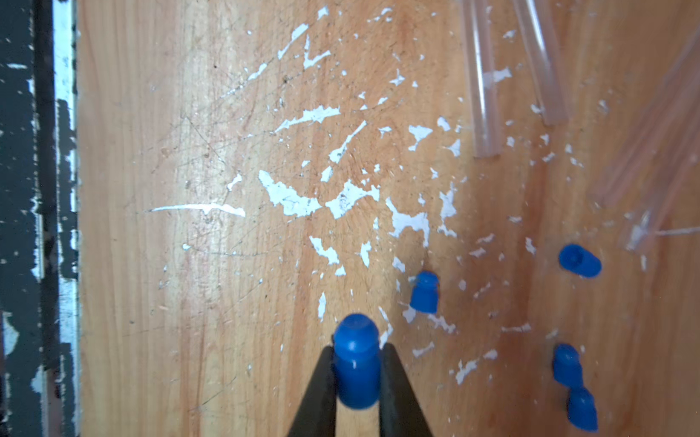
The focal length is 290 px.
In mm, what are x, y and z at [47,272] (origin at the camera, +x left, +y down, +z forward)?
(172, 28, 171)

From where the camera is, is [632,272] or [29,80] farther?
[632,272]

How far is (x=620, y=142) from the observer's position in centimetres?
17.5

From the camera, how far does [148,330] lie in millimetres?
179

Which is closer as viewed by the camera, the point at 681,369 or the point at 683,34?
the point at 683,34

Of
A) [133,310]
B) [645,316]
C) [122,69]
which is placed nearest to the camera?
[122,69]

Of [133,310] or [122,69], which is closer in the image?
[122,69]

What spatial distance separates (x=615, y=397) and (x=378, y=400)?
244 millimetres

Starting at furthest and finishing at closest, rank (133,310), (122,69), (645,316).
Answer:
(645,316) > (133,310) > (122,69)

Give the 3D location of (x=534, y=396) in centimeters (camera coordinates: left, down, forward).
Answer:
(-13.0, 11.6, 20.6)

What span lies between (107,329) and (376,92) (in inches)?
8.05

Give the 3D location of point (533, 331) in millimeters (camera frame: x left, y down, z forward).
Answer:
(-125, 71, 196)

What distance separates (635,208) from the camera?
18.4cm

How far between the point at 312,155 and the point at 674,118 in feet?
0.77

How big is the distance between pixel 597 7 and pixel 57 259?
13.61 inches

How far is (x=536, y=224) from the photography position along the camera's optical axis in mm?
182

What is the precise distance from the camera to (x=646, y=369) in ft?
0.68

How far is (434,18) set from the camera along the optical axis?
0.16m

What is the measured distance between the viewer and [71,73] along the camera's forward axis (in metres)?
0.15

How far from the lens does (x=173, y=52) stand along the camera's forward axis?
0.15m

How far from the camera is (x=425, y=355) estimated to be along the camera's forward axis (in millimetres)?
194

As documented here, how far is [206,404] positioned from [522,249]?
222 millimetres

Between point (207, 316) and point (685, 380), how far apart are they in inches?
13.41
